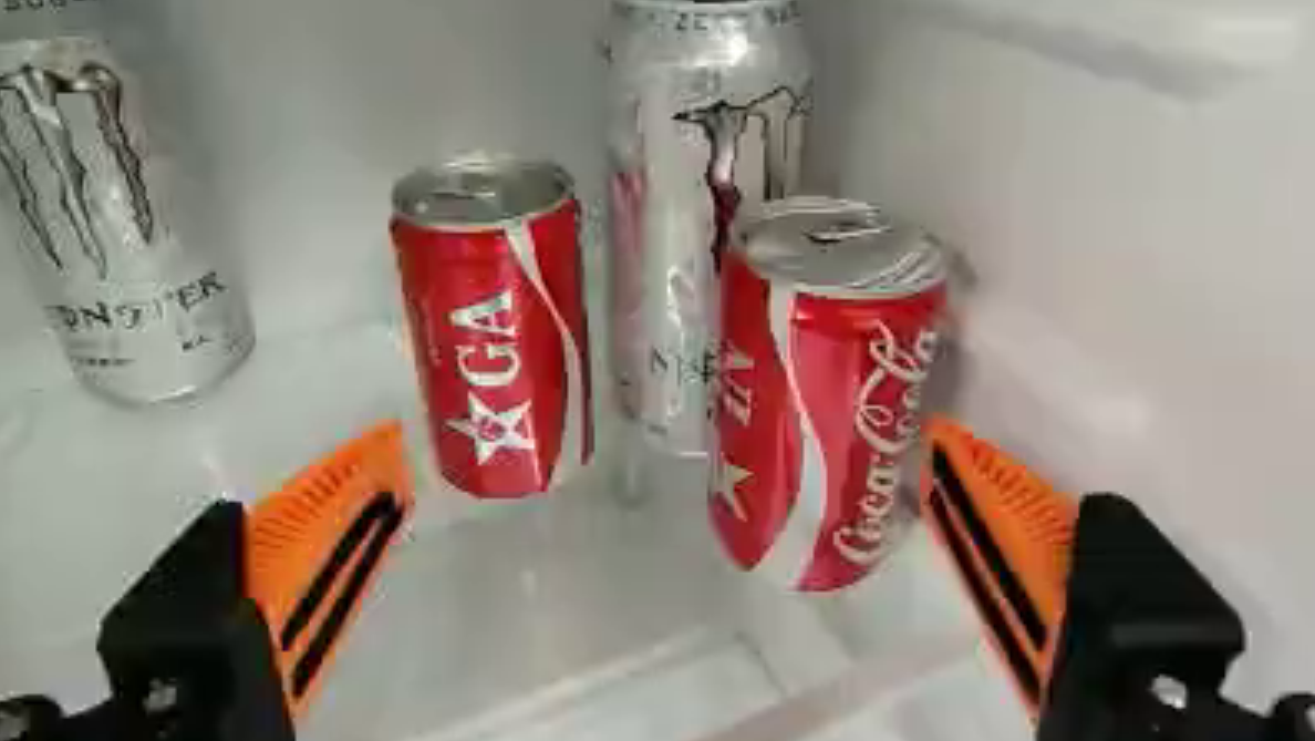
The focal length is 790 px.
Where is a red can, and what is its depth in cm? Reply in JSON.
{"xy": [483, 227], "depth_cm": 21.9}
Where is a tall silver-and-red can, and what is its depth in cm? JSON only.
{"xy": [831, 284], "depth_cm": 18.9}
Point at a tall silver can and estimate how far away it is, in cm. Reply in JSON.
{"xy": [54, 54], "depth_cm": 24.1}
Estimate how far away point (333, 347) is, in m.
0.382
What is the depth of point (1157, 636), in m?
0.110
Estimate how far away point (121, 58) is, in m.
0.256
